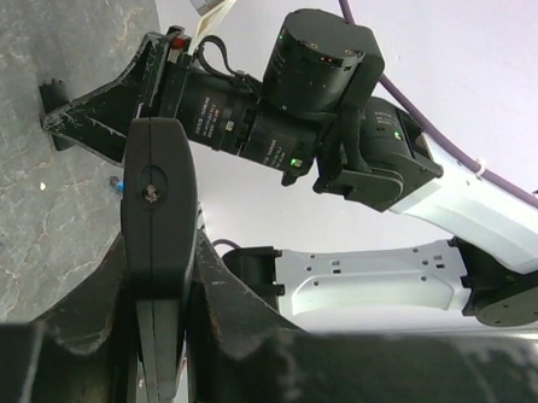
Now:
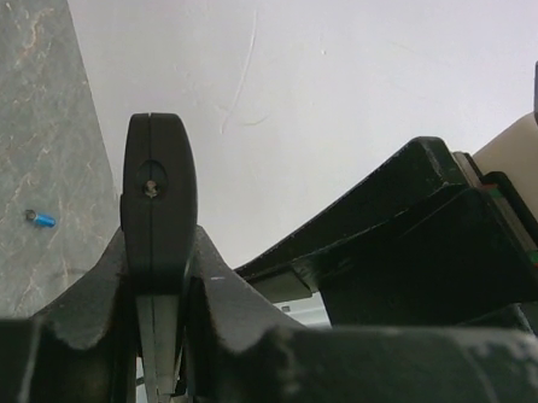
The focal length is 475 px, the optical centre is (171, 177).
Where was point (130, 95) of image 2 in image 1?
hidden
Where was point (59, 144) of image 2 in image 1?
hidden
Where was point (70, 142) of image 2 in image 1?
hidden
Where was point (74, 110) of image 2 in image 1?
hidden
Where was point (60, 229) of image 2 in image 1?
hidden
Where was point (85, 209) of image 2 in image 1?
hidden
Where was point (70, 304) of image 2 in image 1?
on the gripper
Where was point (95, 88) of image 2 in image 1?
hidden
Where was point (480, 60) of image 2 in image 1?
out of view
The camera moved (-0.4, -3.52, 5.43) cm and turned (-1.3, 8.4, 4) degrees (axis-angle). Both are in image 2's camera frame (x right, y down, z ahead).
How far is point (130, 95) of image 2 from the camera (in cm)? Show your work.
Same point in image 1: hidden, so can't triangulate
Depth by eye: about 76.3 cm
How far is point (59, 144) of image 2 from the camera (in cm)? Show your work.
Same point in image 1: hidden, so can't triangulate
Depth by eye: about 55.6 cm
